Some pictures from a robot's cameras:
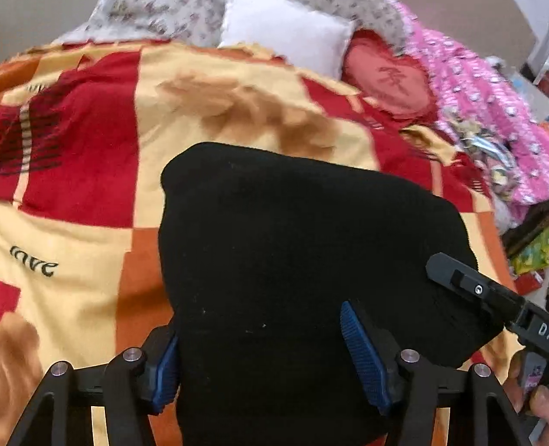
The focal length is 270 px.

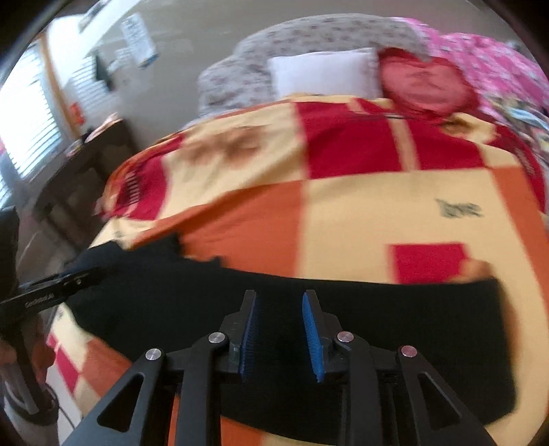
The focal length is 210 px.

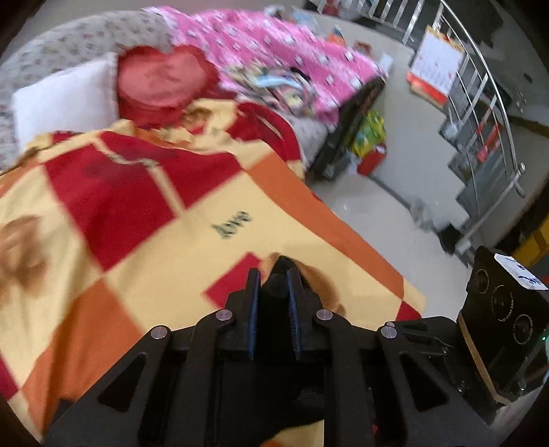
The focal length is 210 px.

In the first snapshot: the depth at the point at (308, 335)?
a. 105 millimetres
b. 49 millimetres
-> a
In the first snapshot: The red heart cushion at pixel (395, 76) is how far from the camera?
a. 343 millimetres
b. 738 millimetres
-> b
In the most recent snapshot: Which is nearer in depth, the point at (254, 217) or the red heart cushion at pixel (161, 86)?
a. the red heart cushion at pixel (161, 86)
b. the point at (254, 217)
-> b
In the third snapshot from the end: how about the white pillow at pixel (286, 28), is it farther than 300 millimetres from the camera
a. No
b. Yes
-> b
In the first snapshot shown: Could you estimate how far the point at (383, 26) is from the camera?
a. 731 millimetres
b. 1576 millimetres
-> a
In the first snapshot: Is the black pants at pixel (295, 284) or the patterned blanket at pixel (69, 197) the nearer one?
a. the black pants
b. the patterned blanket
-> a
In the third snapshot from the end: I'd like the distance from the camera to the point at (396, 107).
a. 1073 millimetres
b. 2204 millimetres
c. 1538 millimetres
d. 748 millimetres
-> d
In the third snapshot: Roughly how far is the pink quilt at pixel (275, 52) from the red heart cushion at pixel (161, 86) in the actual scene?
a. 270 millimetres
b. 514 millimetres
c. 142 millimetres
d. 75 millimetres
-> b
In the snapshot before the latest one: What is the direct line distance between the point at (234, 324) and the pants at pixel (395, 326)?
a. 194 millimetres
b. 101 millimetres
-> b
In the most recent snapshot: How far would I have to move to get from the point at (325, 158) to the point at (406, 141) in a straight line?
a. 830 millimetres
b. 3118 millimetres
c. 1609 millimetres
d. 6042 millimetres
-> a
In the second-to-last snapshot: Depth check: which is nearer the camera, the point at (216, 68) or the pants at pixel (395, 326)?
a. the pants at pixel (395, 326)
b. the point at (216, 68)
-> a
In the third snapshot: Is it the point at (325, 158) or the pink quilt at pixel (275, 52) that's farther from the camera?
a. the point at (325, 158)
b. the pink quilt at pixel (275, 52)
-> a
